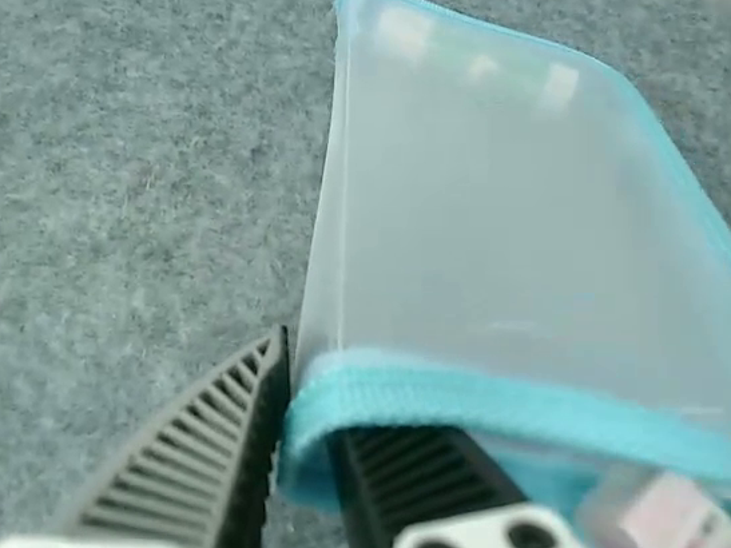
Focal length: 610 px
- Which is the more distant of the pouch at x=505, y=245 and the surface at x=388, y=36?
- The surface at x=388, y=36
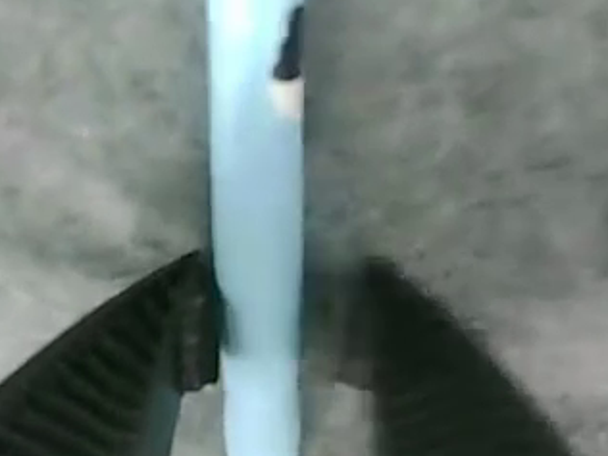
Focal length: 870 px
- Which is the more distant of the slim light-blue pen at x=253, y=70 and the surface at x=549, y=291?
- The surface at x=549, y=291
